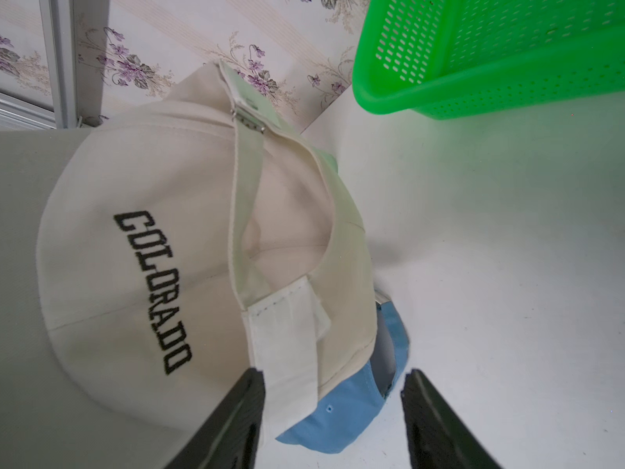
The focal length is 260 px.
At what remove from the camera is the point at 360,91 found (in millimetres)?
269

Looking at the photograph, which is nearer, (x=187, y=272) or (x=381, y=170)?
(x=187, y=272)

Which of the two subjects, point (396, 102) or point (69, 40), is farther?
point (69, 40)

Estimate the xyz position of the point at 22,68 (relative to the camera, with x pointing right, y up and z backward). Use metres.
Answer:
(-0.508, 0.272, -0.493)

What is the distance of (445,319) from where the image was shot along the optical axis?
0.246m

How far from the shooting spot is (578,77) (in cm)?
16.3

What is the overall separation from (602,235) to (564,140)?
0.076 m

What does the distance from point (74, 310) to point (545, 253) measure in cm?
29.5

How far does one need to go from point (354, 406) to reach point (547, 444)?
0.464 ft

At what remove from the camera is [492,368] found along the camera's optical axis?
8.23 inches

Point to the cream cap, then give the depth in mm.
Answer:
[133,182], 138 mm

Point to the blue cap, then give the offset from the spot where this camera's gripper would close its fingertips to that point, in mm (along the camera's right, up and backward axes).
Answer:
(336, 423), offset (16, -110, -145)

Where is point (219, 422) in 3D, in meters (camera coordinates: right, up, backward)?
(-0.024, -0.046, -0.071)

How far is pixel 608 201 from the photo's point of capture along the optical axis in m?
0.173

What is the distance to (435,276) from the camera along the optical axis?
0.262 m

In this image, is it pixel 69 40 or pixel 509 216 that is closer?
pixel 509 216

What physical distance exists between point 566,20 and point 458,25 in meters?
0.113

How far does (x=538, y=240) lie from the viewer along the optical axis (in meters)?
0.200

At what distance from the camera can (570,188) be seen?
0.625ft
